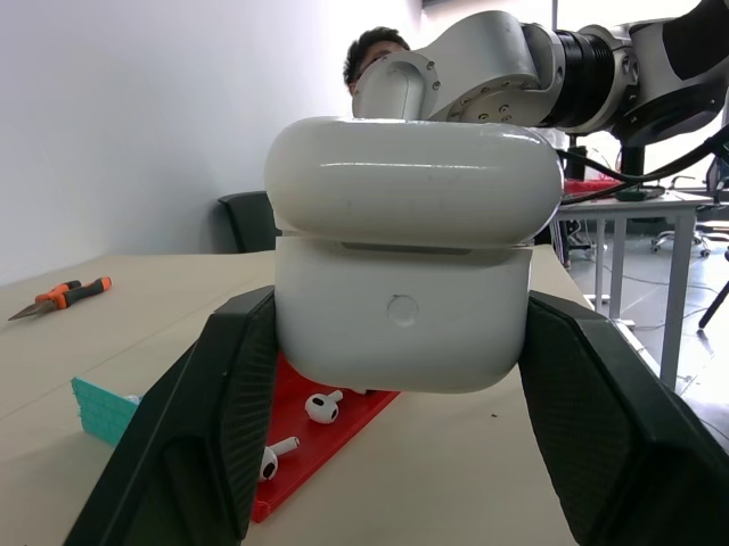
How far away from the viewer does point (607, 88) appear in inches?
11.15

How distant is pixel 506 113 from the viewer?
265 millimetres

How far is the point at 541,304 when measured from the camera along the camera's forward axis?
0.088 meters

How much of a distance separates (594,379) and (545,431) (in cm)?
2.2

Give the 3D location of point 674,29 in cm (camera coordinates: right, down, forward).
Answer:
(18.9, -14.9, 26.9)

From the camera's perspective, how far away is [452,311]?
0.083 m

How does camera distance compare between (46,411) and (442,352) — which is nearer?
(442,352)

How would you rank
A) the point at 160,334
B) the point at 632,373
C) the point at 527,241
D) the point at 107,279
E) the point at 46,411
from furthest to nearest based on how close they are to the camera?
1. the point at 107,279
2. the point at 160,334
3. the point at 46,411
4. the point at 527,241
5. the point at 632,373

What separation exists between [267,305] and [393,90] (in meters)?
0.209

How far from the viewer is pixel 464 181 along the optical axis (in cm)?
7.4

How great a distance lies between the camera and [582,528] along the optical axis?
0.227ft

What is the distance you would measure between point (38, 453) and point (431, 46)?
1.186 feet

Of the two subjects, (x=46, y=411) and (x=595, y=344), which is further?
(x=46, y=411)

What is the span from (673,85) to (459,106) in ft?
0.460

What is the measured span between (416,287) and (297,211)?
0.084 ft

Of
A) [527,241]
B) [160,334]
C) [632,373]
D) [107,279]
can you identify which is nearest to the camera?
[632,373]

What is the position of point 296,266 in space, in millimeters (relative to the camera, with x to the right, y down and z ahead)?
(-13, -1, 87)

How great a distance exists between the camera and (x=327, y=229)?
0.262 ft

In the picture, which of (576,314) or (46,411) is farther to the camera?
(46,411)

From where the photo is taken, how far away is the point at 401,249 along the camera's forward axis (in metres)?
0.084

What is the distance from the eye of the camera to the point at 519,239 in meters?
0.079

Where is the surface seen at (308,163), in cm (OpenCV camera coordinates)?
(-0.9, -1.9, 7.6)

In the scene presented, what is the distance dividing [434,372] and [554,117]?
0.256 metres
